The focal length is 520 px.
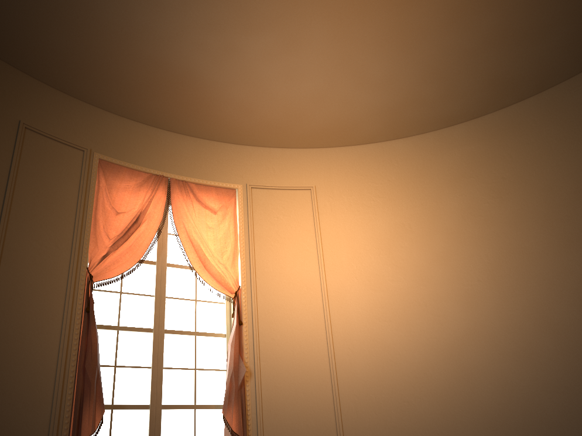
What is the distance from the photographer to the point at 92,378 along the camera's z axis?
143 inches

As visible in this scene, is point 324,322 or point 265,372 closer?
point 265,372

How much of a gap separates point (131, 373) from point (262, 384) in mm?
1055

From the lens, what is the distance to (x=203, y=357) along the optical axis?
4.48 m

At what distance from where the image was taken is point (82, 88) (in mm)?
4629

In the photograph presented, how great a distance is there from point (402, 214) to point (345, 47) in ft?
5.58

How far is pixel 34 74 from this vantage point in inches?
175

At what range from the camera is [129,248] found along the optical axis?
434cm

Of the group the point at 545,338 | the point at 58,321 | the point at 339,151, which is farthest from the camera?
the point at 339,151

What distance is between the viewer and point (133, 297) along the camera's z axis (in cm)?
444

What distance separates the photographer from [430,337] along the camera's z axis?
14.8 ft

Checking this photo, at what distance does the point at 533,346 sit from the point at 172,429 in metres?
3.03

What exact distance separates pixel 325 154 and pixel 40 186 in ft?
9.03

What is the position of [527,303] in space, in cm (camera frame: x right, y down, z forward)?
(204, 74, 437)

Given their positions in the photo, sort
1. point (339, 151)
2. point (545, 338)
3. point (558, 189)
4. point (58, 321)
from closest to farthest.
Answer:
point (58, 321), point (545, 338), point (558, 189), point (339, 151)

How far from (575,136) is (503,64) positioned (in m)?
0.93

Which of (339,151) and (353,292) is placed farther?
(339,151)

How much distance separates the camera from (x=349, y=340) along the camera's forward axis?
4.57 m

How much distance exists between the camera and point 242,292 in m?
4.65

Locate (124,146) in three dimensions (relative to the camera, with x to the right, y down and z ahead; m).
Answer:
(-1.52, -0.65, 4.83)

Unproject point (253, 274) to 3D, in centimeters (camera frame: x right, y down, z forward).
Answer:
(-35, 52, 475)

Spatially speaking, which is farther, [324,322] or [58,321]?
[324,322]

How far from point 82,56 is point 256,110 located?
5.06ft
